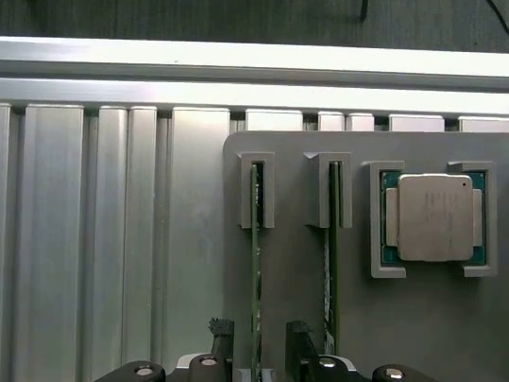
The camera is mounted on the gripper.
If the fingers spread to 3 in, is the square silver chip too wide for them?
(a) Yes (b) No
(b) No
In this wrist-camera shot, is the grey plastic holder block at [319, 162] to the right or the left of the square silver chip?
(a) right (b) left
(b) left
